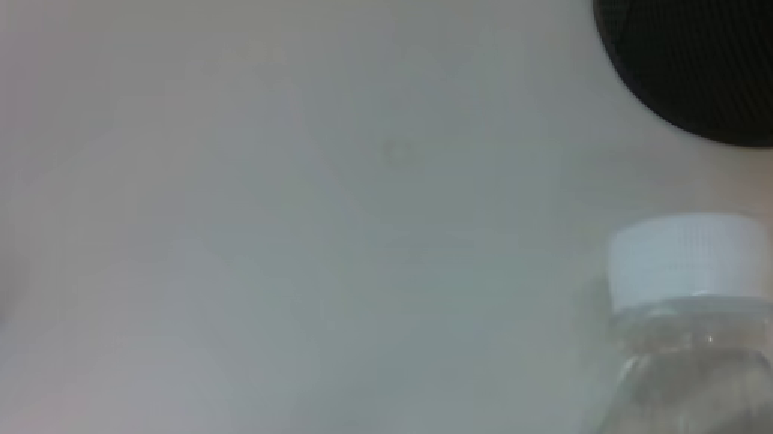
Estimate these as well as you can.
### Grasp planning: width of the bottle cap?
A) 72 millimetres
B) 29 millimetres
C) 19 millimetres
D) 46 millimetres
C

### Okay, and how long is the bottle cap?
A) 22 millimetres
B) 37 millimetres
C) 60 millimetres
B

